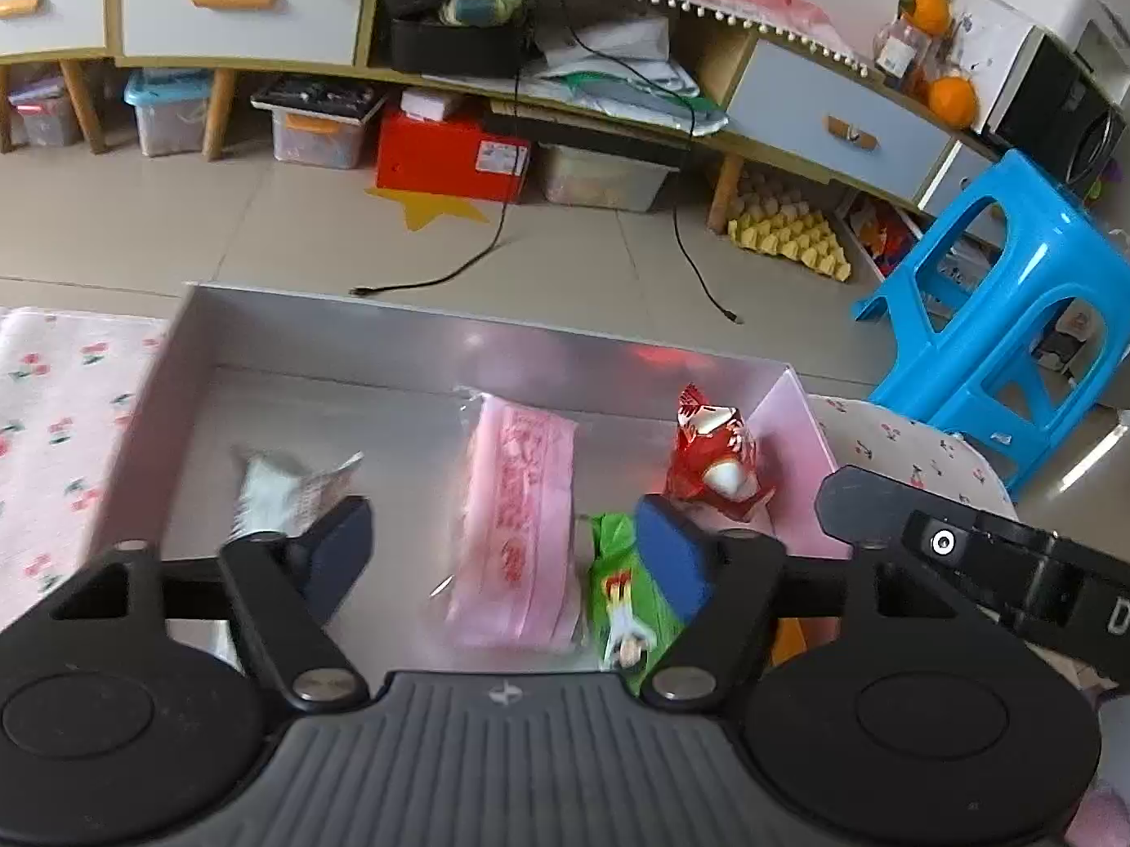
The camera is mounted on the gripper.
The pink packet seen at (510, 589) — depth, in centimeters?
17.3 centimeters

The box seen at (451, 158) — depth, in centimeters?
87.7 centimeters

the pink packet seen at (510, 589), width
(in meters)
0.035 meters

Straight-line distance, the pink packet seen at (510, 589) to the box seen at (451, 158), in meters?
0.803 meters

